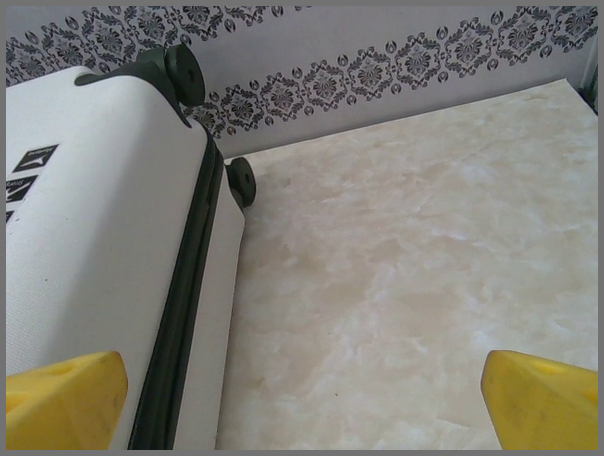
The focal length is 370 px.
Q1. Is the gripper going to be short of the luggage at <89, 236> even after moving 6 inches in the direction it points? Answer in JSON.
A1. {"value": false}

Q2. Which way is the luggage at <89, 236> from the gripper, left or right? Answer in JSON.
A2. {"value": "left"}

